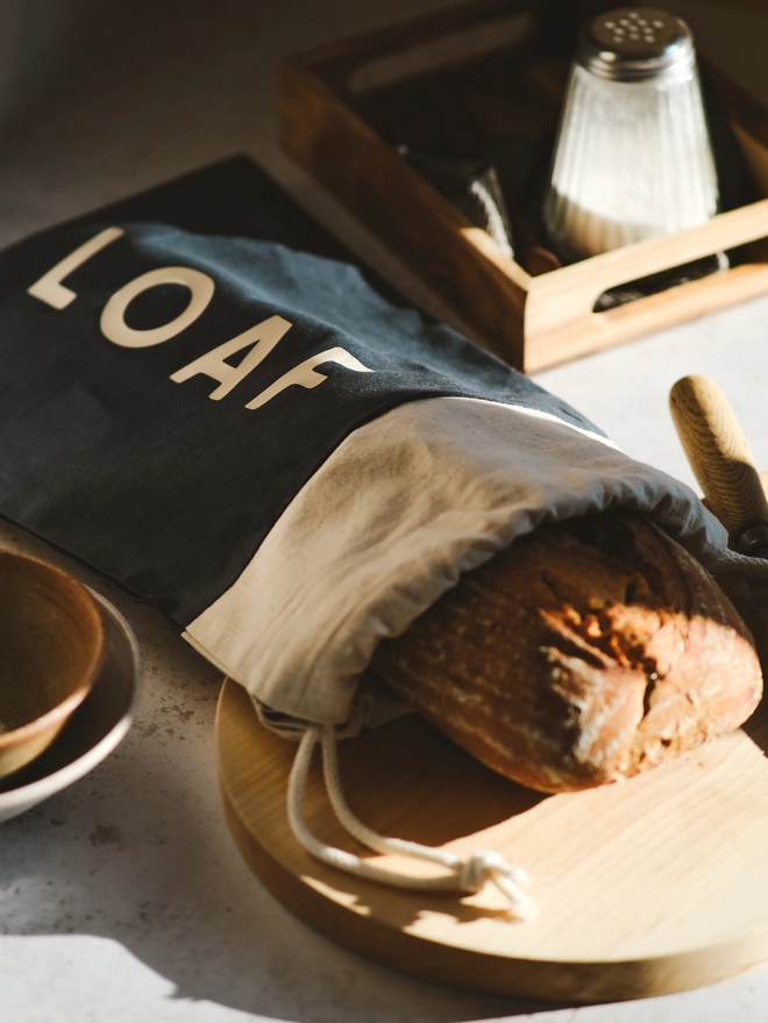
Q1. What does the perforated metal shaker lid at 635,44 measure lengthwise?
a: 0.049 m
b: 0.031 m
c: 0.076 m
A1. a

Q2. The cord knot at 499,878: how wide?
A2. 0.014 m.

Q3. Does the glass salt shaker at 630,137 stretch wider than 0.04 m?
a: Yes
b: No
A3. a

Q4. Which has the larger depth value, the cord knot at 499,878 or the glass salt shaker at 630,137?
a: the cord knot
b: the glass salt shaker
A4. b

